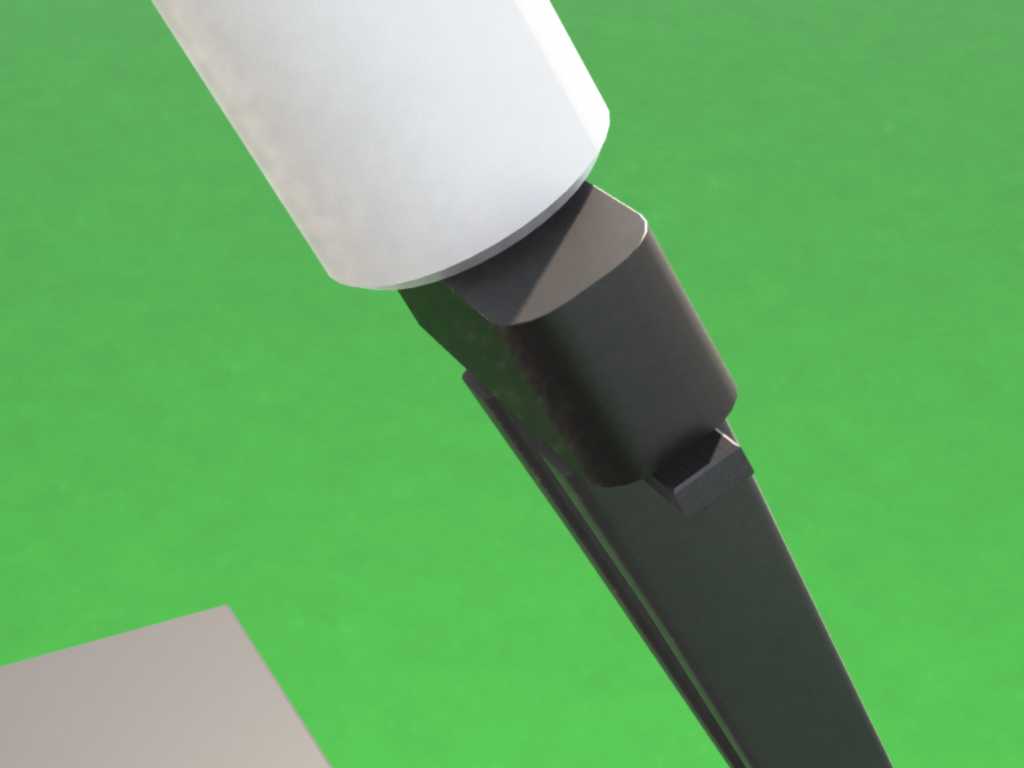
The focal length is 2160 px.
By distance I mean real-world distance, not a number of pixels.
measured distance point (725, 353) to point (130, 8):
5 feet
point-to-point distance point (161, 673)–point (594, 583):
4 feet
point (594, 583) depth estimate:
7 feet
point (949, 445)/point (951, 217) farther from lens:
point (951, 217)
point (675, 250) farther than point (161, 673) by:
7 feet
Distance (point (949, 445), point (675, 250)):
2 feet
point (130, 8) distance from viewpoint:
12 feet
